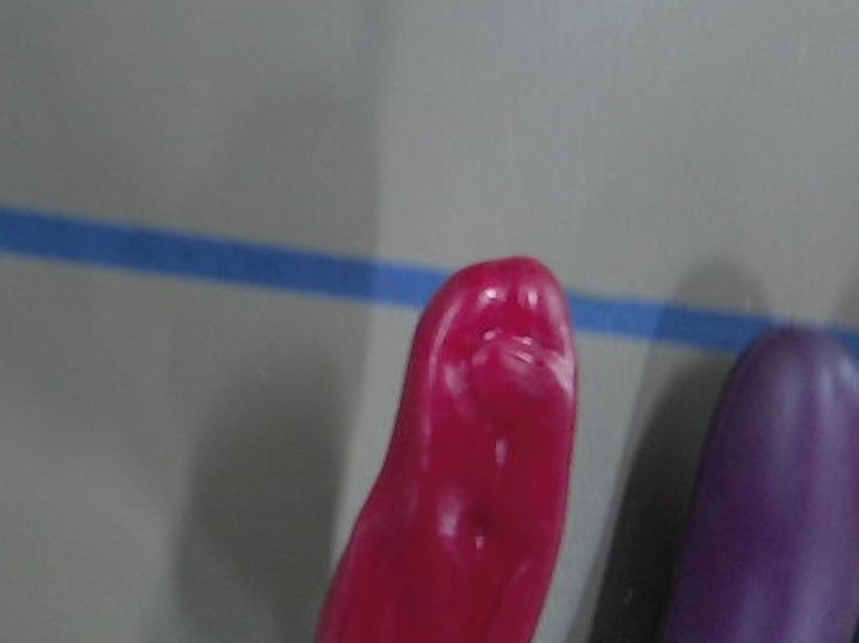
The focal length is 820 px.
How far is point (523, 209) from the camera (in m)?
0.186
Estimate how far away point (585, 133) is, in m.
0.186
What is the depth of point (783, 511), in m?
0.173
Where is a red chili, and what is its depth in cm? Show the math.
Position in the image: (445, 571)
Endpoints: (383, 466), (561, 526)
Size in pixels = sqrt((561 - 383)^2 + (526 - 466)^2) = 188 px
True size: about 3.0 cm
Distance = focal length * true size / size in pixels = 820 * 3.0 / 188 = 13.1 cm
